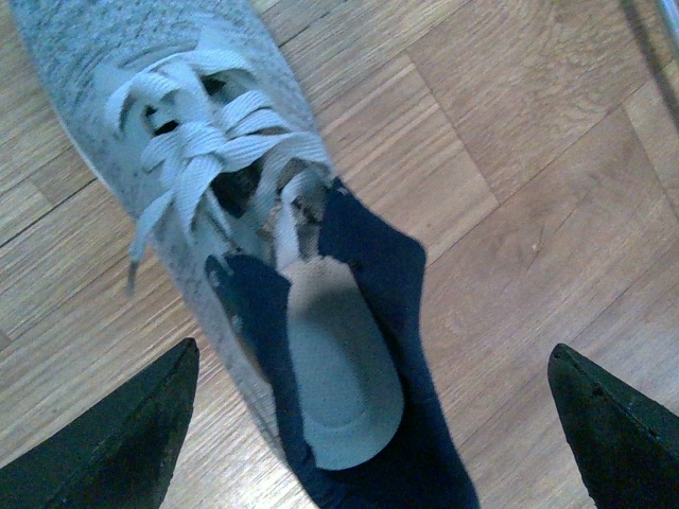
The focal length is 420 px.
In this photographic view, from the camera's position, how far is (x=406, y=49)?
229 mm

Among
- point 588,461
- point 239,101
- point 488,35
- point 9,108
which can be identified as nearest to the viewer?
point 588,461

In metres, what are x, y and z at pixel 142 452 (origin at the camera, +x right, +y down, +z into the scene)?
(-0.035, 0.035, 0.075)

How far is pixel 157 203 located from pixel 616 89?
0.950 feet

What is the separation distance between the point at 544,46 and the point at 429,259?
147 mm

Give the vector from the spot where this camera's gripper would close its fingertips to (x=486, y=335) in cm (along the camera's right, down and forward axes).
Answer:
(8.3, 2.5, 16.1)

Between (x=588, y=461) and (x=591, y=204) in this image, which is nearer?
(x=588, y=461)

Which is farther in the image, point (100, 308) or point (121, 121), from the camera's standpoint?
point (100, 308)

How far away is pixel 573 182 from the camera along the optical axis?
10.50 inches

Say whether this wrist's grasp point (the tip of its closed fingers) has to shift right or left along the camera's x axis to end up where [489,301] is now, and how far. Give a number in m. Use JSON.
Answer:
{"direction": "right", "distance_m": 0.084}

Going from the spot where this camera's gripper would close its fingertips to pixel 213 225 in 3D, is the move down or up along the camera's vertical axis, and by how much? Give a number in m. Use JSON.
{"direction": "up", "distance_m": 0.032}

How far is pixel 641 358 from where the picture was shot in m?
0.298

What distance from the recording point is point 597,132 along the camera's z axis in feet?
0.877

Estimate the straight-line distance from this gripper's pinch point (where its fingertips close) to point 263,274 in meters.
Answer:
0.037

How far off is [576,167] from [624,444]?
0.233 meters

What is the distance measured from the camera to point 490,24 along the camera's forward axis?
24.1cm

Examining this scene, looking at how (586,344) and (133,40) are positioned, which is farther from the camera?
(586,344)

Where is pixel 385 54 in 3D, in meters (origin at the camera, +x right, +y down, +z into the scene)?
(0.025, -0.110, 0.226)

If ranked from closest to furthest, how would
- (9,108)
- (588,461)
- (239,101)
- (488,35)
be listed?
(588,461) < (239,101) < (9,108) < (488,35)

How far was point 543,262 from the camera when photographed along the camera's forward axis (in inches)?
10.52

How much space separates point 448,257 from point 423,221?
27 millimetres

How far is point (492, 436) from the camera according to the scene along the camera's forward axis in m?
0.270

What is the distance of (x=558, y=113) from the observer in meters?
0.259

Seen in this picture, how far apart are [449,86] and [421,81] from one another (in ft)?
0.056

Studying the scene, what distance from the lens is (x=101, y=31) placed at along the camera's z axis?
134 millimetres

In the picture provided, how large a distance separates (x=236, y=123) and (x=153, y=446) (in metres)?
0.086

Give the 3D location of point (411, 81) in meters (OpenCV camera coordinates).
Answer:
(0.039, -0.098, 0.231)
